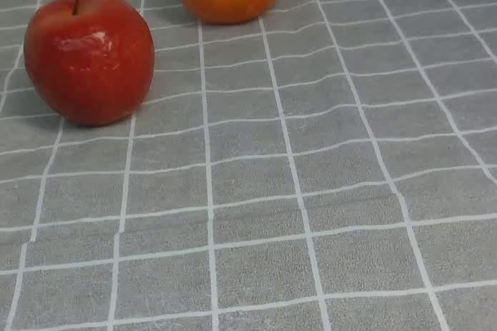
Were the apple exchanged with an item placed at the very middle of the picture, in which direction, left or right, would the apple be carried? right
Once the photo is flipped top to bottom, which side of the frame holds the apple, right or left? left
